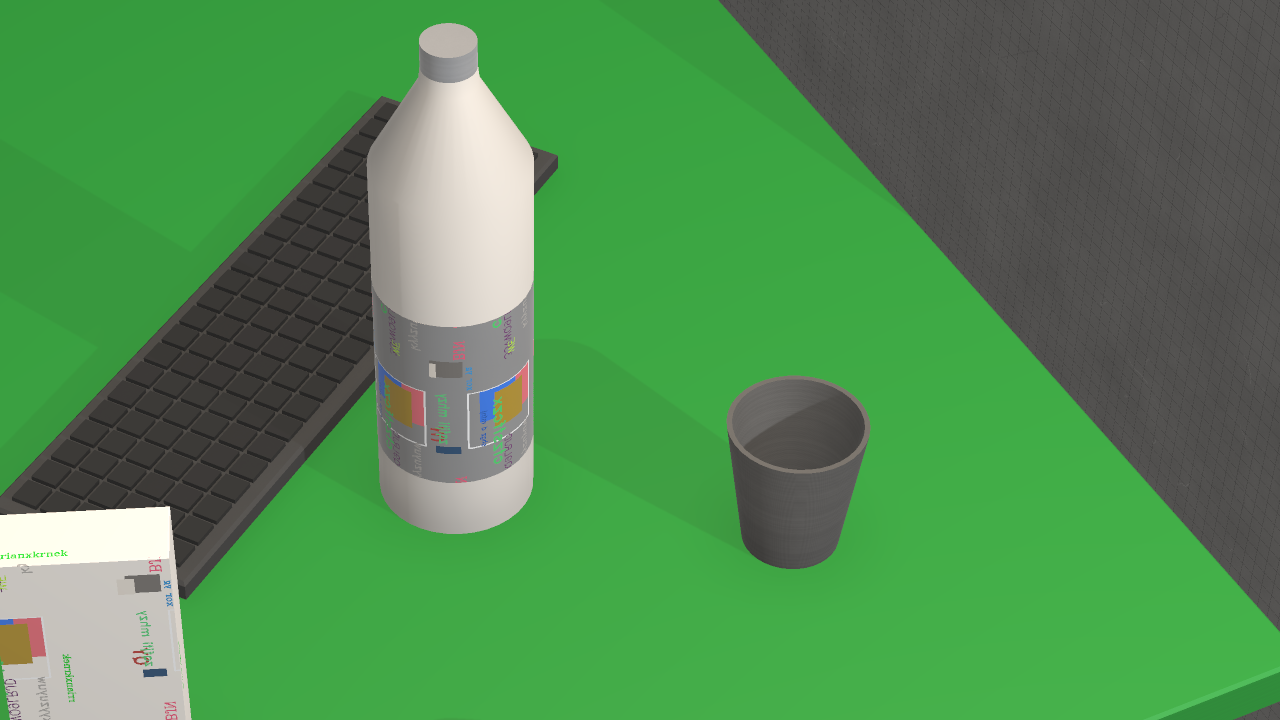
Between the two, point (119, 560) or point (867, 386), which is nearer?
point (119, 560)

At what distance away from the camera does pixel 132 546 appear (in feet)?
5.239

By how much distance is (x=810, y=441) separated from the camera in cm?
184.2

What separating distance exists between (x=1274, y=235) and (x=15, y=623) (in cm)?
75.6

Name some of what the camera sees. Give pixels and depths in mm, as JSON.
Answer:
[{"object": "bottle", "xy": [452, 296], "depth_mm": 1727}, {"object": "cup", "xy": [795, 439], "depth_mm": 1844}]

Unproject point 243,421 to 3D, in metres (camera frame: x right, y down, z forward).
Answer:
(-0.228, 0.035, 1.885)

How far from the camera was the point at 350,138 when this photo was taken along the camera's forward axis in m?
2.088

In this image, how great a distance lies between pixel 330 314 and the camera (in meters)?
1.956

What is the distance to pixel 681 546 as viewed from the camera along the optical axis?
184.2 centimetres

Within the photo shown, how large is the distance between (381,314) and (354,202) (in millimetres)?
285

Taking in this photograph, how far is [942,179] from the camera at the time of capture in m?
2.247

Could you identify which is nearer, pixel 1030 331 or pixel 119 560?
pixel 119 560

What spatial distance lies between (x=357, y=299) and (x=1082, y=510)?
17.73 inches

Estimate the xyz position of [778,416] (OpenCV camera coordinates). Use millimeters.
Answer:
(78, 32, 1834)

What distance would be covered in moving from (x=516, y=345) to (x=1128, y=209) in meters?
0.459

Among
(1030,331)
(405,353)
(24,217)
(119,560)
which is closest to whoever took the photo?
(119,560)

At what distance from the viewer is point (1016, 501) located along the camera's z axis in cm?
187.5

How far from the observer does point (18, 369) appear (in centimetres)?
193.9
